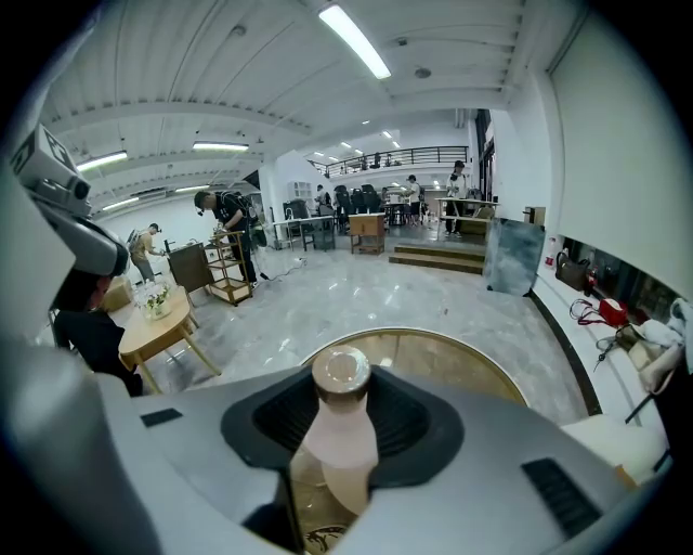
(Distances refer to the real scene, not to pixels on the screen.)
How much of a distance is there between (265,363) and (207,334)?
77.2cm

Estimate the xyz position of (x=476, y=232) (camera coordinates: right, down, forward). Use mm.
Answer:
(2830, -1126, 2958)

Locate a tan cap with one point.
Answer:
[341, 370]

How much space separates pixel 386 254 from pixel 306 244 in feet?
7.516

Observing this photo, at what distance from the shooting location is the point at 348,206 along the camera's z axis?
3.561m

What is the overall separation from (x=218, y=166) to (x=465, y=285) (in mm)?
6254

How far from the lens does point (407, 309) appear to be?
136.2 cm

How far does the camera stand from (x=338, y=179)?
15.730ft

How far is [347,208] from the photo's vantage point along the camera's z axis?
3.569m

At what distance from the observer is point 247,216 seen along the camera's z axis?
5.427 ft

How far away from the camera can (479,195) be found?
13.925 feet

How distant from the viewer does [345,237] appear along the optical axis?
3.554 metres

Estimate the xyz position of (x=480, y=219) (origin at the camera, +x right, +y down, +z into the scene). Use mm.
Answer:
(2326, -1132, 2308)

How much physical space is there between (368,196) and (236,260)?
2832 millimetres

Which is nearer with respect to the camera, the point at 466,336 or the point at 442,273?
the point at 466,336

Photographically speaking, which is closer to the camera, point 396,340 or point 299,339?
point 396,340

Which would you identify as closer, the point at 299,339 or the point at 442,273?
the point at 299,339

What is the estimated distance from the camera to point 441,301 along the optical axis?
4.638 feet

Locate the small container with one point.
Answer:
(341, 426)
